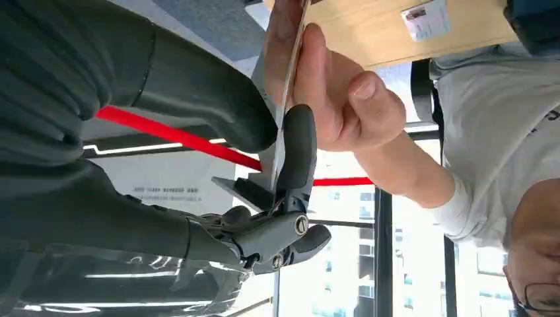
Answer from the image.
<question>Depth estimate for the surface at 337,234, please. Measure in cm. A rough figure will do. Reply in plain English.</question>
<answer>The surface at 337,234 lies at roughly 326 cm from the camera.</answer>
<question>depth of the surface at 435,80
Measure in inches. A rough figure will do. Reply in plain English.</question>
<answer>The estimated depth of the surface at 435,80 from the camera is 33 in.</answer>
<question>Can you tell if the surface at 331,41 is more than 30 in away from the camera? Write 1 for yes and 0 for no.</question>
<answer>0</answer>
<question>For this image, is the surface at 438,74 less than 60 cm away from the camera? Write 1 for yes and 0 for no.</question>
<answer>0</answer>
